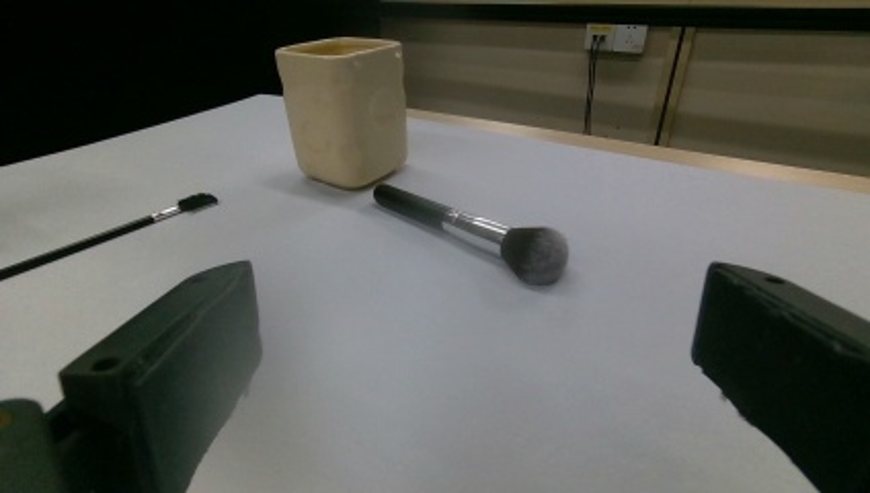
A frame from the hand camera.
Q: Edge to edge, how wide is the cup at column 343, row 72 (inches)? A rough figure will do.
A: ~4 inches
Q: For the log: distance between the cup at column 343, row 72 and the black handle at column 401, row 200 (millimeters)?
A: ~101 millimeters
